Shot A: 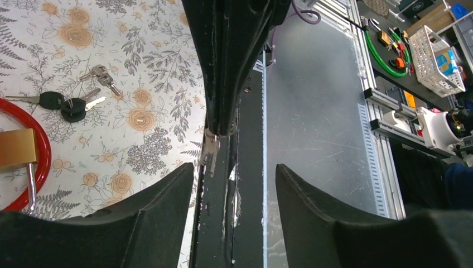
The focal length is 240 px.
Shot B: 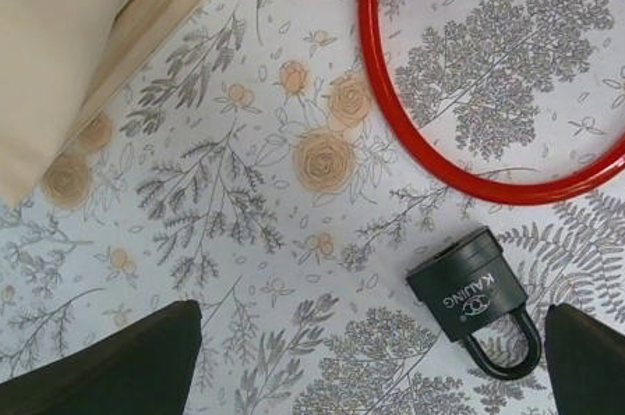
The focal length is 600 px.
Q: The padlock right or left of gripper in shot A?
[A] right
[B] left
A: [B] left
